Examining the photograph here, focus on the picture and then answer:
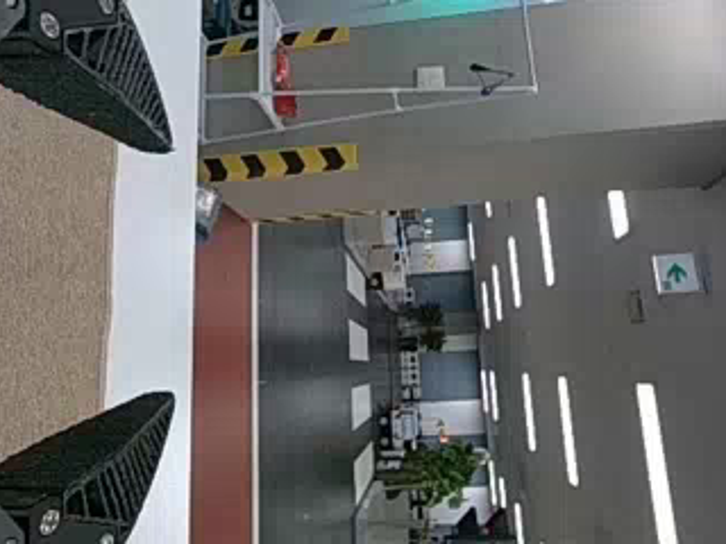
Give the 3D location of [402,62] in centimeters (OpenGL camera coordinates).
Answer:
(18.7, 98.9, -230.8)

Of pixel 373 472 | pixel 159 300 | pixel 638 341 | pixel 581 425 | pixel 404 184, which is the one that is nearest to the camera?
pixel 159 300

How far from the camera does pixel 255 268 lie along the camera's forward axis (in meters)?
3.24

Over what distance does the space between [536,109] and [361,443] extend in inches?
233.00

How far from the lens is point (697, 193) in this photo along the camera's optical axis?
2849mm

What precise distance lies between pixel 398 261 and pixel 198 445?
7.13 metres

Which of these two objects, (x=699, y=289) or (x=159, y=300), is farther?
(x=699, y=289)

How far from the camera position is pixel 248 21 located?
246.9 cm

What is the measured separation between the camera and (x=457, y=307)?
422.75 inches

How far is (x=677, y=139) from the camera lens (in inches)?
85.68

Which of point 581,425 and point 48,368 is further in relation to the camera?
point 581,425

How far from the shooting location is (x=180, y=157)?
566 millimetres

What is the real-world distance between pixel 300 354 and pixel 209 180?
85.22 inches

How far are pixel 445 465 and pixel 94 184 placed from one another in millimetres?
9142

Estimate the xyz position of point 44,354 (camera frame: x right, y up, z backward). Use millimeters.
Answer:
(-225, -58, -346)

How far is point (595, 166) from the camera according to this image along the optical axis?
8.020ft

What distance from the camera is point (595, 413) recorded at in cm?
500.3

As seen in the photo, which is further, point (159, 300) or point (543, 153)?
point (543, 153)

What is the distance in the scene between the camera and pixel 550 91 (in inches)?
85.11

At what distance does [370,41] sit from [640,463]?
3794 mm

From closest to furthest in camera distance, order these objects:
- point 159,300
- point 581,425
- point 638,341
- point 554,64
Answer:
point 159,300, point 554,64, point 638,341, point 581,425

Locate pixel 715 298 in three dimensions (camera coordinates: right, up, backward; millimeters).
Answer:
(1997, -148, -2753)

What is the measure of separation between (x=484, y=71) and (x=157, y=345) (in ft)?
6.67
